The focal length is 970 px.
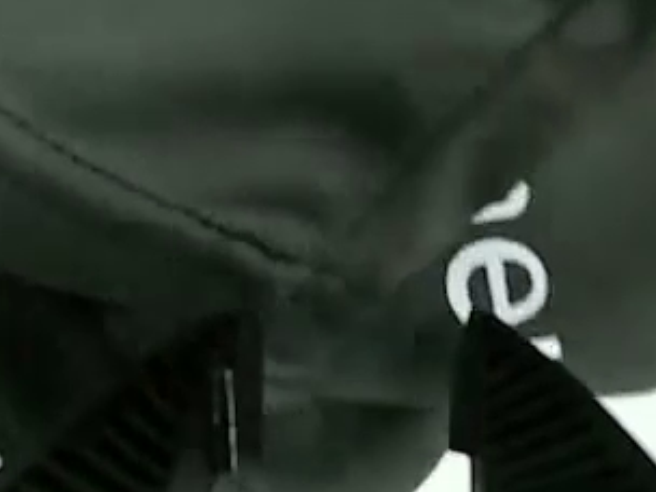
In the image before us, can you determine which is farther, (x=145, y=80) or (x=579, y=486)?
(x=145, y=80)

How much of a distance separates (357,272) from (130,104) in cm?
4.2

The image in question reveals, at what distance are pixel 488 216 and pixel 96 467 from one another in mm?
71

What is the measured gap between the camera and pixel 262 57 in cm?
13.5

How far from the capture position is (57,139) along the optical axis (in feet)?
0.441

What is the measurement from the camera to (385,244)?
0.147 meters

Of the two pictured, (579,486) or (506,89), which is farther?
(506,89)

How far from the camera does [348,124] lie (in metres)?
0.141

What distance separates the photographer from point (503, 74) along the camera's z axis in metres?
0.139

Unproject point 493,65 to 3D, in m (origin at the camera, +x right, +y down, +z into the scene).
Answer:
(0.024, -0.026, 0.139)

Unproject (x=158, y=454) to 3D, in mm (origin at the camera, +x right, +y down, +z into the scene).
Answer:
(-18, 23, 106)

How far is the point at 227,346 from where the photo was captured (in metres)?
0.128

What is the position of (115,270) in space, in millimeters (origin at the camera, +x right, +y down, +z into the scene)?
(-32, 4, 146)

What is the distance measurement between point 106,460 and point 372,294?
0.057 m

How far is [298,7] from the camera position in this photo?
13.2 cm

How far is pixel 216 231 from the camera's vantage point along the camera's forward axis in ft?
0.469

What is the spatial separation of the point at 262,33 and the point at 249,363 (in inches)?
1.78

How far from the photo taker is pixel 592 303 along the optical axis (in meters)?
0.153

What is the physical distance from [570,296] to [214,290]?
0.181 feet

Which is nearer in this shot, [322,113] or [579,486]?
[579,486]
